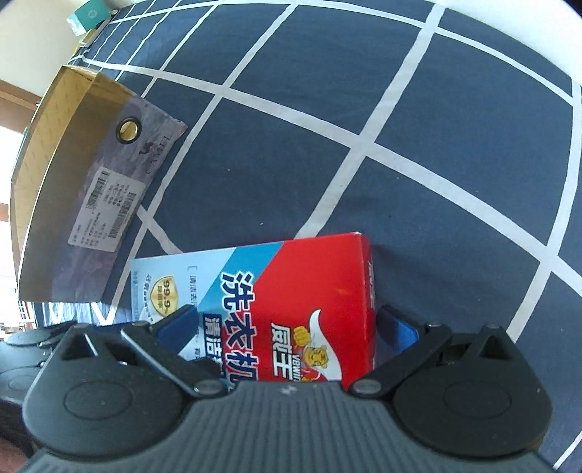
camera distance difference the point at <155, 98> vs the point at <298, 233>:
3.4 inches
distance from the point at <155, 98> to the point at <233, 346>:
11.3 inches
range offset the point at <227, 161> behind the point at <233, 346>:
2.6 inches
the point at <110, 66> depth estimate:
13.9 inches
